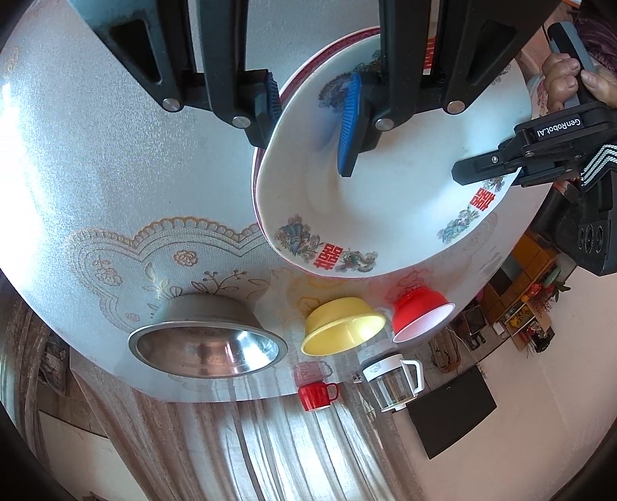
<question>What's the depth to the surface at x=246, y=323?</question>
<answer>about 197 millimetres</answer>
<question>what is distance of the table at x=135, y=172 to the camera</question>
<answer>about 122 millimetres</answer>
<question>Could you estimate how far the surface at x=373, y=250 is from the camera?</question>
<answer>about 191 millimetres</answer>
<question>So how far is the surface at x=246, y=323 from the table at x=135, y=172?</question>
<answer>about 155 millimetres</answer>
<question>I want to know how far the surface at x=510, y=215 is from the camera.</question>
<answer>about 304 millimetres</answer>
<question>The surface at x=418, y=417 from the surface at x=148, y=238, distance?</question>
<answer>about 2289 millimetres</answer>
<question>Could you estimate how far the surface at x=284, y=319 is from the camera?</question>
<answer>about 292 millimetres</answer>
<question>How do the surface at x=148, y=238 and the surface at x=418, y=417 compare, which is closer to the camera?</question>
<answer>the surface at x=148, y=238</answer>
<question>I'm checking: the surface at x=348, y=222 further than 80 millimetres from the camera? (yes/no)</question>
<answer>yes</answer>
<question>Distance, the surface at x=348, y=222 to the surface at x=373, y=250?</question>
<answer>about 36 millimetres</answer>
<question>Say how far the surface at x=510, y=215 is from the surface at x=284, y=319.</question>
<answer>about 403 millimetres</answer>
